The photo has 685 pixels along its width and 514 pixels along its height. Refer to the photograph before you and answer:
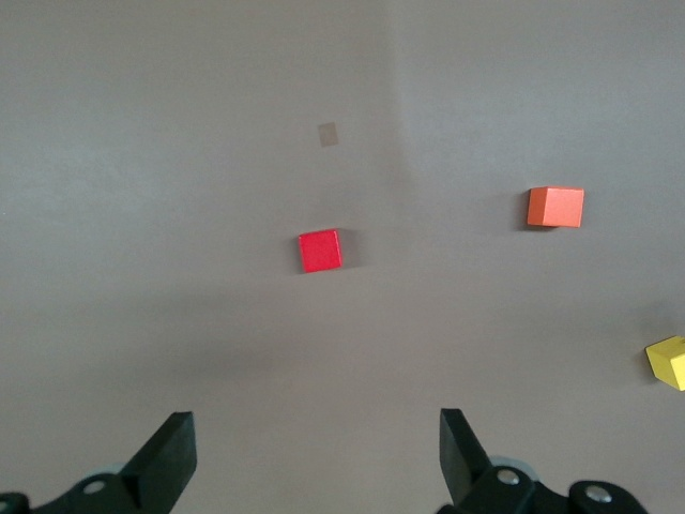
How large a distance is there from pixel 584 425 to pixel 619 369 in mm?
96

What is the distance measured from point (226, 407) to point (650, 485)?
647 mm

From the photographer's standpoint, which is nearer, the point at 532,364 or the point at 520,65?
the point at 520,65

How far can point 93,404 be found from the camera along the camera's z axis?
60.1 cm

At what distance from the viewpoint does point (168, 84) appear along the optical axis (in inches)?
21.28

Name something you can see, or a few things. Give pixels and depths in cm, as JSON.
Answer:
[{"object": "red block", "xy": [319, 252], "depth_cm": 53.4}]

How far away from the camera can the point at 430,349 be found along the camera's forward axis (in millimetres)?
592

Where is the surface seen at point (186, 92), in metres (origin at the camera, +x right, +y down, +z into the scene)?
(-0.210, -0.223, 0.542)

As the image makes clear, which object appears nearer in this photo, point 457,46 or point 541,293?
point 457,46

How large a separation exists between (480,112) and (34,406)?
75.6 cm

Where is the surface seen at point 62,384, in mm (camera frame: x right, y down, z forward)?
(-412, 179, 597)

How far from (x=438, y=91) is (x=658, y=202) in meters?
0.341

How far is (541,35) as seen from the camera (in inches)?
21.03

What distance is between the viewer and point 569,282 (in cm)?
57.9

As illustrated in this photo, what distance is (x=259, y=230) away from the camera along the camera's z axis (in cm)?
56.8

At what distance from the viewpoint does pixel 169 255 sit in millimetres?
572

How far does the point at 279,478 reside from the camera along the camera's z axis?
618 millimetres
